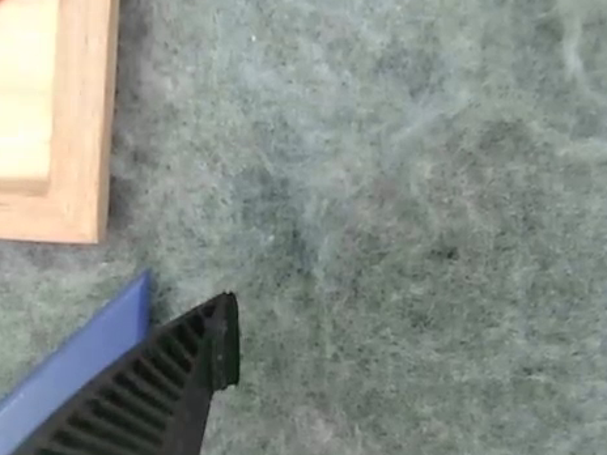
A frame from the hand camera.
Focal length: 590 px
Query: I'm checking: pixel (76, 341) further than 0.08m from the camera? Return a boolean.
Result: true
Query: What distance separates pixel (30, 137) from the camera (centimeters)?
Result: Roughly 12.3cm from the viewpoint.
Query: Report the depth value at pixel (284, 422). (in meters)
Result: I'd estimate 0.138m.
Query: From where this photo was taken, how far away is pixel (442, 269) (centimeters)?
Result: Looks like 14.1cm.
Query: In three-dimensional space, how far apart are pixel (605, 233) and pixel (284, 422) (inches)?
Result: About 3.4in, straight-line.
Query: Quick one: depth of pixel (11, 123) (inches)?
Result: About 4.8in from the camera.
